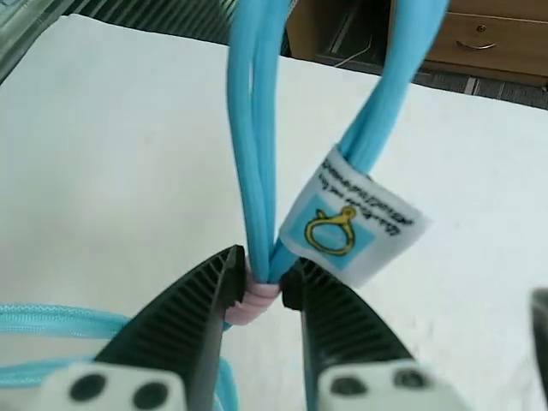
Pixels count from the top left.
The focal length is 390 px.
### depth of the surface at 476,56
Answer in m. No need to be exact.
approx. 1.13 metres

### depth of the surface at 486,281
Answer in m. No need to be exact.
approx. 0.33 metres

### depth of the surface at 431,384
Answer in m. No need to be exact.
approx. 0.08 metres

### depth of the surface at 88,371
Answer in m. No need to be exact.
approx. 0.08 metres

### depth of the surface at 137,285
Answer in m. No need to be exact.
approx. 0.39 metres

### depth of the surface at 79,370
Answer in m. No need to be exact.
approx. 0.08 metres

